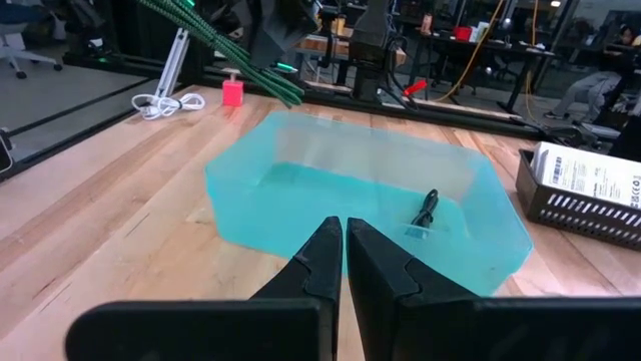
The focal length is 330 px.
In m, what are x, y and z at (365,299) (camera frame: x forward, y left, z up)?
(0.083, -0.012, -0.031)

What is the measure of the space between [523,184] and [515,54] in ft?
12.716

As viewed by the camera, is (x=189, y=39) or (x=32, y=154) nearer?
(x=32, y=154)

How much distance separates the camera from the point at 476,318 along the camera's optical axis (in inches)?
1.47

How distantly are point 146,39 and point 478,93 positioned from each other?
339.2 centimetres

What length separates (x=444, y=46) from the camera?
11.765 feet

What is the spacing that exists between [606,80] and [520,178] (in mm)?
4121

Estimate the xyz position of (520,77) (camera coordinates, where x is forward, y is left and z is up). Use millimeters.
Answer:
(3620, -2253, 1123)

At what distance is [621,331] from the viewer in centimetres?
3.5

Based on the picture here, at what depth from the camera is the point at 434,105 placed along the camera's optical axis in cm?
71.4

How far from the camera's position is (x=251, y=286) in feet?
0.812

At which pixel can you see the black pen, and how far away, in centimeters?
(427, 210), 35.8 centimeters

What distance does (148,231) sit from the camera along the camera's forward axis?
28.4 centimetres

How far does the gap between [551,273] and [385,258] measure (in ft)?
1.040

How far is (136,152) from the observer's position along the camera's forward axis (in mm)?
399

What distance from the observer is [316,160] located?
433 millimetres

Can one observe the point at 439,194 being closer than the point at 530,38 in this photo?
Yes

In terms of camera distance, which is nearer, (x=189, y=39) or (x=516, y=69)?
(x=189, y=39)
